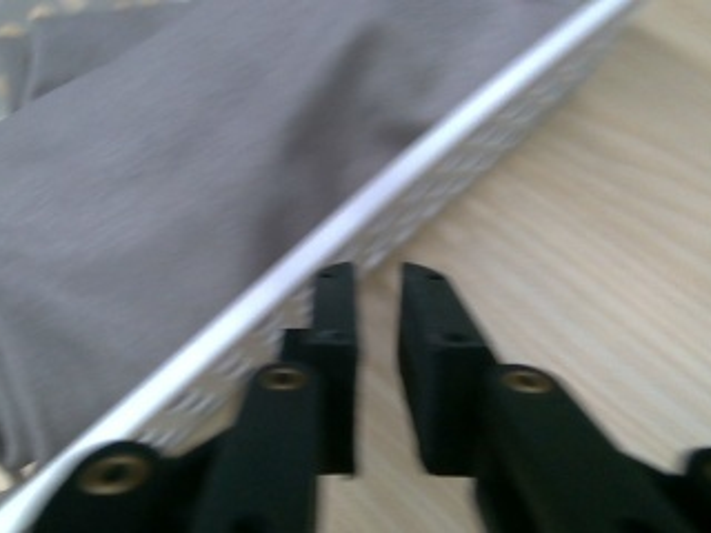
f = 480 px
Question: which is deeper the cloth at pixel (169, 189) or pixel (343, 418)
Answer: the cloth at pixel (169, 189)

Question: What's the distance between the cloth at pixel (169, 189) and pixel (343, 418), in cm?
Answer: about 14.2 centimeters

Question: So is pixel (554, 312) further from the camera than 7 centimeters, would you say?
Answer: yes

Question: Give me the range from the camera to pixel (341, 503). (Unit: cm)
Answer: about 15.5 centimeters

